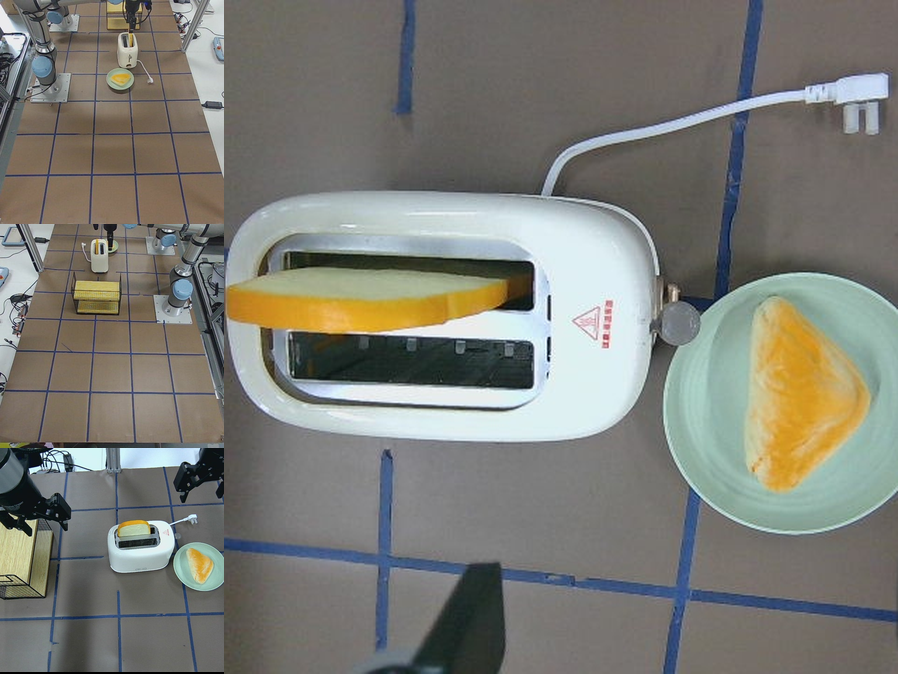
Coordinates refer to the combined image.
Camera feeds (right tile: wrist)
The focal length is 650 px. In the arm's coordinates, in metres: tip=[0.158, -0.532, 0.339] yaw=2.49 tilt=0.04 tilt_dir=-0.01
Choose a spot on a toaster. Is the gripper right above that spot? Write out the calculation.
Toaster: pixel (604, 364)
Going straight down, the gripper lands at: (679, 365)
Error right in the image ≈ -0.041 m
Error up in the image ≈ 0.024 m
Image right, in the arm's axes = (cos(yaw), sin(yaw)) = (cos(2.49), sin(2.49)) = (-0.795, 0.606)
Image up, in the arm's axes = (-sin(yaw), cos(yaw)) = (-0.606, -0.795)
Move = error right × image right + error up × image up = -0.041 × (-0.795, 0.606) + 0.024 × (-0.606, -0.795) = (0.018, -0.044) m
Goal = tip + move = (0.158, -0.532) + (0.018, -0.044) = (0.176, -0.576) m
Length of the move = √(0.018² + (-0.044)²) = 0.048 m
Lined up (within 0.02 m)? 0.048 ≥ 0.02, so no
